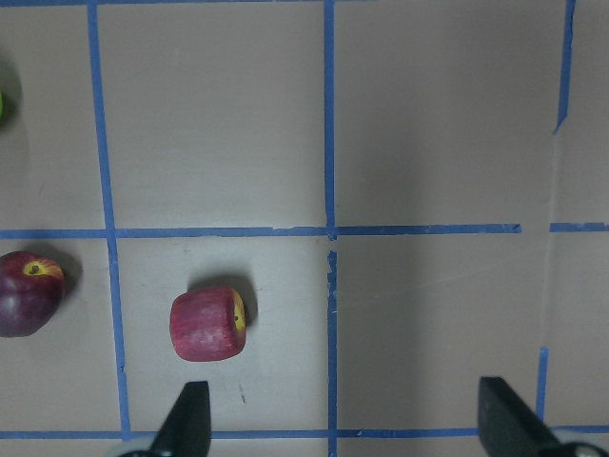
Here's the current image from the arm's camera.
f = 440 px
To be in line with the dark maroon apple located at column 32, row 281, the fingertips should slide 28.6cm left.
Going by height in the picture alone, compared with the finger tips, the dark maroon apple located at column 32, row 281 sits higher.
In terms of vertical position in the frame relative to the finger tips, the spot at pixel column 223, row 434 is further down.
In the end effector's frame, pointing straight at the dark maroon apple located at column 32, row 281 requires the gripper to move down.
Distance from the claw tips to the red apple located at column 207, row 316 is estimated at 28.8cm.
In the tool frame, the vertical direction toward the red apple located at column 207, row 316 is down.
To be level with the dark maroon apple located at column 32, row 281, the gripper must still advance 27.3cm.
